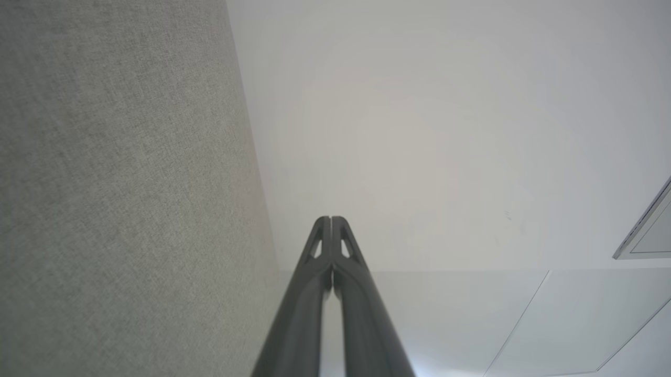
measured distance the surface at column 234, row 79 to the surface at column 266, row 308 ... 39 cm
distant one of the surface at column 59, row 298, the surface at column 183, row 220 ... The surface at column 183, row 220
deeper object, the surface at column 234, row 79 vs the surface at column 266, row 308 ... The surface at column 266, row 308
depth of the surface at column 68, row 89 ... 12 cm
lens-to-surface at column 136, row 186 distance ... 16 cm
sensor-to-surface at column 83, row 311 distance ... 13 cm
